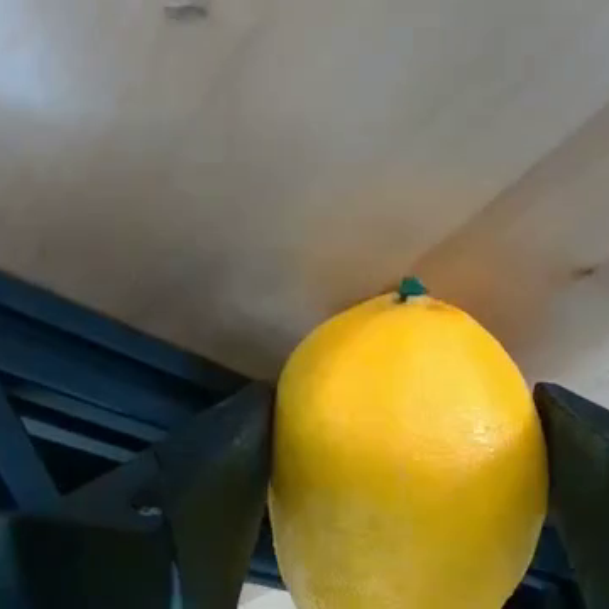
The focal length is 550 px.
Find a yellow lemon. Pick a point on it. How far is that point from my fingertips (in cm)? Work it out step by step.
Where the fingertips would meet: at (387, 406), depth ≈ 11.0 cm
Yellow lemon: at (408, 457), depth ≈ 8.4 cm
Ahead = object depth - fingertip depth = 8.4 - 11.0 = -2.6 cm
Right of the fingertips ≈ 0.1 cm
Down from the fingertips ≈ 0.4 cm
Distance = sqrt(ahead^2 + right^2 + down^2) = sqrt((-2.6)^2 + 0.1^2 + 0.4^2) = 2.6 cm
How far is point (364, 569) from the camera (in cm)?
8.6
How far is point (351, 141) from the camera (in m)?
0.095
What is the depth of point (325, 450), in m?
0.088
